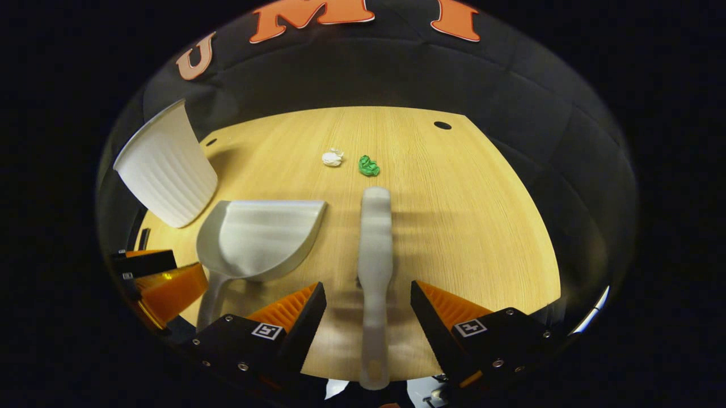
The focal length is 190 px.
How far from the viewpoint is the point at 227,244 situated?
0.211 metres

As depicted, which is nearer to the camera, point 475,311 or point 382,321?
point 475,311

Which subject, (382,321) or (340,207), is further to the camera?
(340,207)

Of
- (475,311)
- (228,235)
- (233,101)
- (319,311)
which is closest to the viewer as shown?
(475,311)

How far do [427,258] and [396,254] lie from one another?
0.137ft

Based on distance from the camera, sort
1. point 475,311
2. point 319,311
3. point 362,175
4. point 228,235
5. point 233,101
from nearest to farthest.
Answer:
point 475,311, point 319,311, point 228,235, point 362,175, point 233,101

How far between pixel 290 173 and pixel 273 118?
381mm

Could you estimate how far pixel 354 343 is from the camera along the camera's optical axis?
0.147 meters

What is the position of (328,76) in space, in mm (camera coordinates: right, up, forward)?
(-105, 445, 393)

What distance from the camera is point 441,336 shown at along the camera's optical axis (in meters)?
0.068

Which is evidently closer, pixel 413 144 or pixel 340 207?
pixel 340 207

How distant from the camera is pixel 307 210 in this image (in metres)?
0.251

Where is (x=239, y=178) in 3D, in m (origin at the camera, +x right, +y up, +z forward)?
(-0.262, 0.072, 0.310)

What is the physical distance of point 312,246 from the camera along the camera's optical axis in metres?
0.224

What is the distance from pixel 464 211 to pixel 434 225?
0.066m

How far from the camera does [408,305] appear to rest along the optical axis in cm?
17.5

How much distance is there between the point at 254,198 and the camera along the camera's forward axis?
0.907 ft

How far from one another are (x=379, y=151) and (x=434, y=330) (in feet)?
1.137

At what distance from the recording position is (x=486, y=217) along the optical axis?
0.811 feet

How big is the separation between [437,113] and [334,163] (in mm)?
451

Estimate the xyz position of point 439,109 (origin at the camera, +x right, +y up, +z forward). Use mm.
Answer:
(259, 386, 499)

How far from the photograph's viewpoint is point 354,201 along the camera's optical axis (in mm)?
272

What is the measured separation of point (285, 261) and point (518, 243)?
0.342 metres
